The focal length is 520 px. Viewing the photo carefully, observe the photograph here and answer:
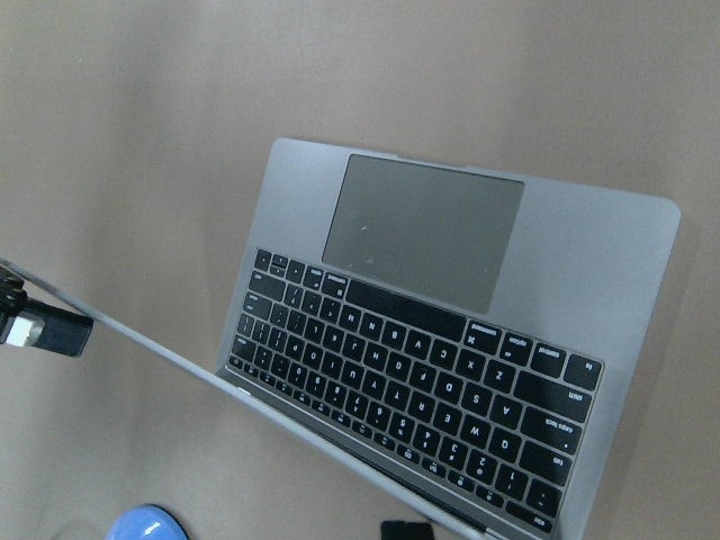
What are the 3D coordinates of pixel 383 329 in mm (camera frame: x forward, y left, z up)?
(358, -15, -42)

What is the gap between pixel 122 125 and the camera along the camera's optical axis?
1.905 ft

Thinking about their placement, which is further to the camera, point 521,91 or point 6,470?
point 6,470

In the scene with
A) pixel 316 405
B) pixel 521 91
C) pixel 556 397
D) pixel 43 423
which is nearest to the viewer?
pixel 556 397

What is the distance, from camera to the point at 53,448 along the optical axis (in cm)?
59.0

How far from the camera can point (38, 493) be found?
1.961 feet

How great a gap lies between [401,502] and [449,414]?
74 mm

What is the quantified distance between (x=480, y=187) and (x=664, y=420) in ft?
0.544

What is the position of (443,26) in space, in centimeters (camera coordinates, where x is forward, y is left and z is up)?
(36.8, -5.8, 17.1)

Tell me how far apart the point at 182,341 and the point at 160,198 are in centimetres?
15.0

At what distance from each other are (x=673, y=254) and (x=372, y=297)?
0.183m

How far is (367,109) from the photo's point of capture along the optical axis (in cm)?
39.7

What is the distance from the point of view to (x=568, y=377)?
0.290 meters

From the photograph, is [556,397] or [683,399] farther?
[556,397]

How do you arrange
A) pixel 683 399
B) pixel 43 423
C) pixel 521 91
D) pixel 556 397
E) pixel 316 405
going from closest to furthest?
pixel 683 399
pixel 556 397
pixel 521 91
pixel 316 405
pixel 43 423

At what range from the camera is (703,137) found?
0.274 metres

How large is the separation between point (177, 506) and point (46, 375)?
0.879 feet

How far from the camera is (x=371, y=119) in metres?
0.393

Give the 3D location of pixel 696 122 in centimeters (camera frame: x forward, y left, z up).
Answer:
(27.7, -17.9, 7.8)

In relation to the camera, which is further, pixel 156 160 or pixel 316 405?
pixel 156 160

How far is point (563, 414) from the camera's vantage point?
0.952 feet

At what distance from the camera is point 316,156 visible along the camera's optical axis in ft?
1.342

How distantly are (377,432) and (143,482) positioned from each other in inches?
10.99
